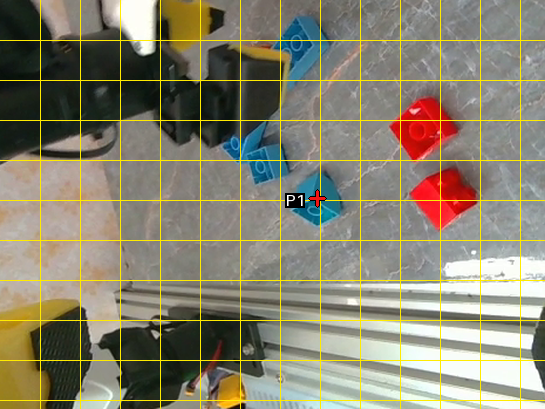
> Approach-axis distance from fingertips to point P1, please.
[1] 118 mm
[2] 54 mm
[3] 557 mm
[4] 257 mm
[4]
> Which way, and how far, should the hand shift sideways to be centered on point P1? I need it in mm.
Right by 7 mm
